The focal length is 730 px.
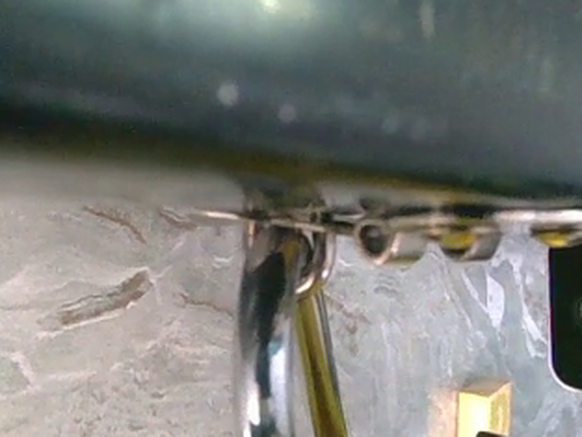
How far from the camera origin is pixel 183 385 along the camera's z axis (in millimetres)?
175

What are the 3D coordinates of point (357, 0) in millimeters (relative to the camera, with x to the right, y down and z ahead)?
(4, -12, 41)

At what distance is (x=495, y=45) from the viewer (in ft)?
0.157

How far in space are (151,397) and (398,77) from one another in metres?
0.138

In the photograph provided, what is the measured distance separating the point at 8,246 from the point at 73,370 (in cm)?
3.0

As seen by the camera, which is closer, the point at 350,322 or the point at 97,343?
the point at 97,343

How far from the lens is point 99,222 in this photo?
0.151 m

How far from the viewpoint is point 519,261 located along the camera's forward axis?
1.219 feet

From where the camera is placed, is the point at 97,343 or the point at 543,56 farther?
the point at 97,343

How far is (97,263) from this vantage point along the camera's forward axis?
0.151m

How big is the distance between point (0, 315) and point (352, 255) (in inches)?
4.87

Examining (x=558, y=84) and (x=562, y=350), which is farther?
(x=562, y=350)

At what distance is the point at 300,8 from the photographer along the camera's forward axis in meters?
0.038

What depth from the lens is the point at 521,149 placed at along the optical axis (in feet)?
0.165

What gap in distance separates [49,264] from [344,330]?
115 mm

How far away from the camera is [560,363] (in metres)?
0.181

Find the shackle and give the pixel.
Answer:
(274, 369)

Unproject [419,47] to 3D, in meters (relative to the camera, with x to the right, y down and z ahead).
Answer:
(0.008, -0.010, 0.044)

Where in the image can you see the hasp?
(402, 235)
